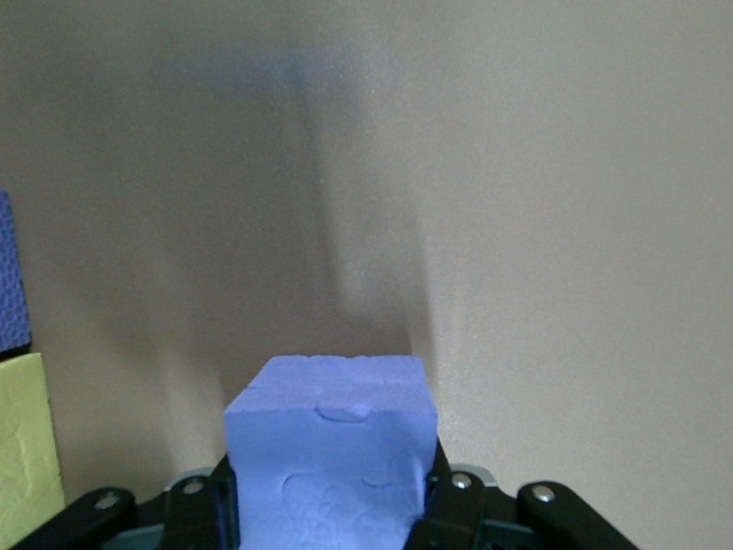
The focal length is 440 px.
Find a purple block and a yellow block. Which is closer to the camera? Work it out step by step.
Purple block: pixel (332, 438), depth ≈ 11.3 cm
Yellow block: pixel (31, 493), depth ≈ 15.7 cm
Depths: 11.3 < 15.7
Answer: purple block
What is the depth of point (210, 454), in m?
0.176
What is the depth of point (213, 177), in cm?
17.2
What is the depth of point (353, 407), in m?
0.114
